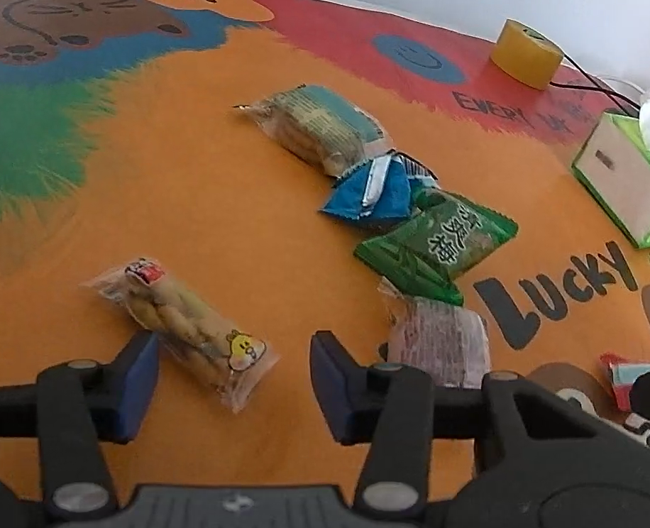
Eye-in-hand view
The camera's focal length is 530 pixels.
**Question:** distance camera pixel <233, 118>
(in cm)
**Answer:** 26.6 cm

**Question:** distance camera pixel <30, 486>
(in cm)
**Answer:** 11.4 cm

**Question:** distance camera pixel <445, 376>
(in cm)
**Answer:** 16.9 cm

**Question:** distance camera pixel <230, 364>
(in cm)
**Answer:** 14.9 cm

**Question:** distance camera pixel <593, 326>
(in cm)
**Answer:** 25.9 cm

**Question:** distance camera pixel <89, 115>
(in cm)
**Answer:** 22.7 cm

